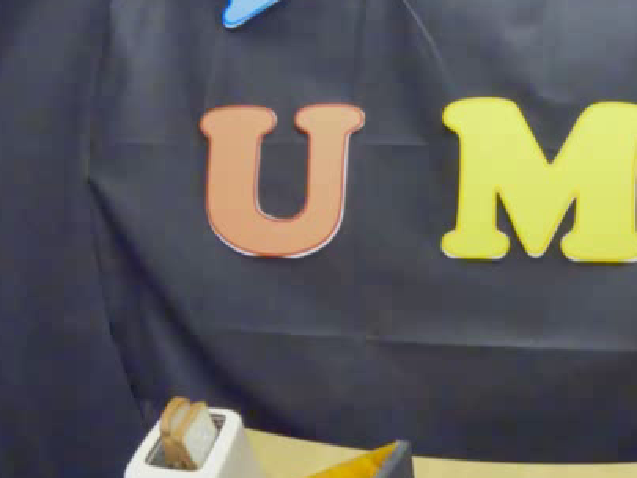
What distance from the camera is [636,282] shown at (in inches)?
27.34

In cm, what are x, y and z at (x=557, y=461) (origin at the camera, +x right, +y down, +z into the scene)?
(39.4, 48.2, 77.7)

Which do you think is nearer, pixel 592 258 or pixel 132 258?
pixel 592 258

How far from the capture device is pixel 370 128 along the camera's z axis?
84.3cm

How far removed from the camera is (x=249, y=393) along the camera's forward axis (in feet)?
3.234

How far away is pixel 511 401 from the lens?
796mm

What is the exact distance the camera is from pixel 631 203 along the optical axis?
68.7 centimetres

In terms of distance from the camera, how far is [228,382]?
39.44 inches

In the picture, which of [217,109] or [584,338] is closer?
[584,338]

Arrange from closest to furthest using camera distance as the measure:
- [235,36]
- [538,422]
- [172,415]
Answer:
[172,415]
[538,422]
[235,36]

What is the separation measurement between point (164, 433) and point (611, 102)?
85.3cm

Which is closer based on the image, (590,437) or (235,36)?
(590,437)

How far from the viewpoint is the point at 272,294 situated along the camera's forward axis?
938mm

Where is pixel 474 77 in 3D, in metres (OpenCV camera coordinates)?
(0.238, -0.305, 0.766)

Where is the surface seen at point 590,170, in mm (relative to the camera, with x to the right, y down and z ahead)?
(423, -128, 709)

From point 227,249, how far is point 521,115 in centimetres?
59.7

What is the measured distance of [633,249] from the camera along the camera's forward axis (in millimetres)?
693

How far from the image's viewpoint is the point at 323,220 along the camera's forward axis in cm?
88.5

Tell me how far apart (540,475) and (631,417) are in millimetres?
227

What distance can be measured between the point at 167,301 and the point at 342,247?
0.417 metres

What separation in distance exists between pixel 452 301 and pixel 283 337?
1.082 ft

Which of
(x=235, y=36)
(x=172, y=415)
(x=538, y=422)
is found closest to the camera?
(x=172, y=415)

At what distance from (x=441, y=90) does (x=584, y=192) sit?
1.009 feet
